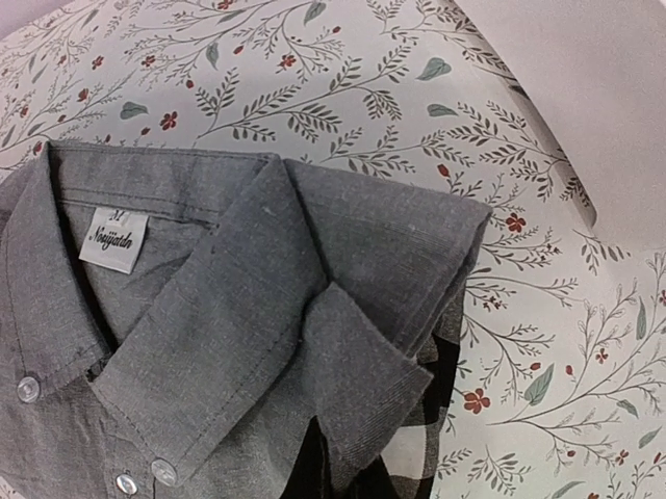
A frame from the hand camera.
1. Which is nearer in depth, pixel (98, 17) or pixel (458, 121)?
pixel (458, 121)
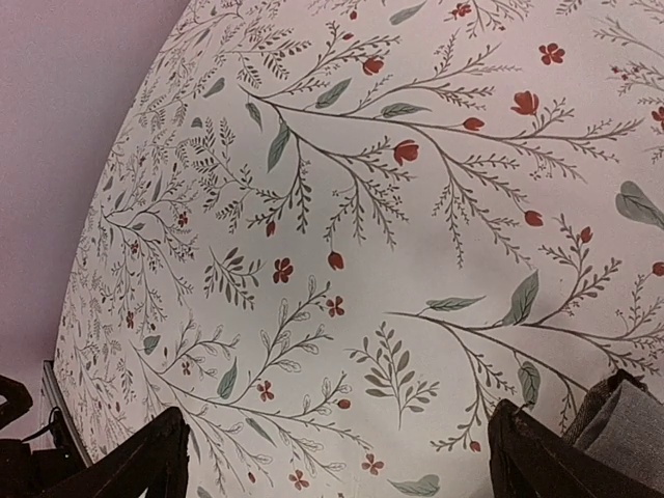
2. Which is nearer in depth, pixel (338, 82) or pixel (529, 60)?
pixel (529, 60)
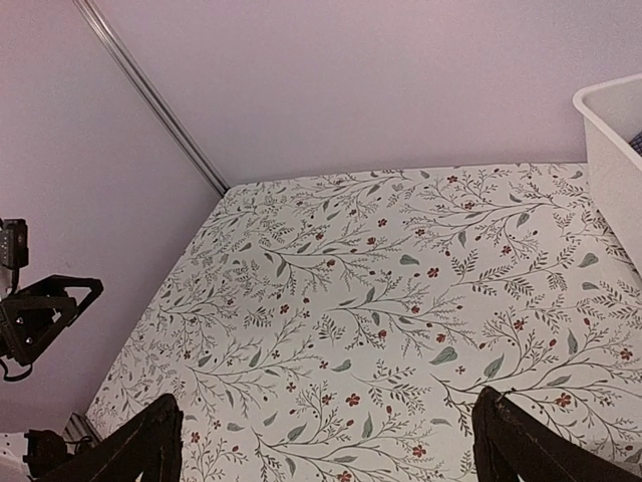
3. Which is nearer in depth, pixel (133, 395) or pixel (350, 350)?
pixel (350, 350)
